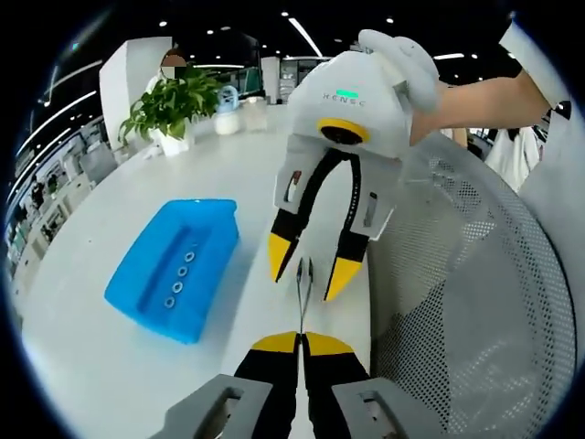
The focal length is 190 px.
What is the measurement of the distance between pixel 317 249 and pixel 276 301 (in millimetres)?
84

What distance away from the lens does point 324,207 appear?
0.980 feet

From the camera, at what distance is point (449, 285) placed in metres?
0.140

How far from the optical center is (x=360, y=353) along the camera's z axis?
148mm

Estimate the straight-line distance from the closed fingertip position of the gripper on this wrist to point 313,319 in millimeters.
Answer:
63

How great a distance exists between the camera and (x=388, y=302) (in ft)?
0.661

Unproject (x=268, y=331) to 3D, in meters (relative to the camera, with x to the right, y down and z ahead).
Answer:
(-0.033, 0.089, 0.166)

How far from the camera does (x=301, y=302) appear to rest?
7.43 inches

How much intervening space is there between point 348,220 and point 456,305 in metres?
0.125

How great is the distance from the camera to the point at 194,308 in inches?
5.82

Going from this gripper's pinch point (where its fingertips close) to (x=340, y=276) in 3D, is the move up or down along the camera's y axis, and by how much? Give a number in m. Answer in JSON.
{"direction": "up", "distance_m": 0.026}

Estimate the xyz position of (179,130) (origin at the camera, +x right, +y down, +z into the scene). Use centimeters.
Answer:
(-39.7, -34.6, 45.6)

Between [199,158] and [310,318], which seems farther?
[199,158]

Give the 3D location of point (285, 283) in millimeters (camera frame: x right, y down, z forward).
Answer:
(-19, 49, 205)

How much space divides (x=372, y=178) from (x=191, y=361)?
227 millimetres

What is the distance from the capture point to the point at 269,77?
12.294ft

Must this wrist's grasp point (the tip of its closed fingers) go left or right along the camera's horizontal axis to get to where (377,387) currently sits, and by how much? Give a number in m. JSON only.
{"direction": "right", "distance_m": 0.022}

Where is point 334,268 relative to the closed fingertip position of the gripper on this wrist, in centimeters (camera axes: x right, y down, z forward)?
(2.2, -3.3, 4.1)

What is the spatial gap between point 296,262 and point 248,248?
0.066 meters

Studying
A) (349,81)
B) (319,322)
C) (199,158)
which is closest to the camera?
(349,81)

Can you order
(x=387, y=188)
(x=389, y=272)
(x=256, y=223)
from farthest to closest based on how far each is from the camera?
(x=256, y=223) → (x=389, y=272) → (x=387, y=188)

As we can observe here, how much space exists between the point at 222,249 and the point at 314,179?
129 millimetres

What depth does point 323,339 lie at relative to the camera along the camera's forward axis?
0.310 ft

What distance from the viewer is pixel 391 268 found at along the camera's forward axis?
0.224 metres

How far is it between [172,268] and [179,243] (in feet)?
0.150

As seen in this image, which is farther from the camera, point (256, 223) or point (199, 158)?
point (199, 158)
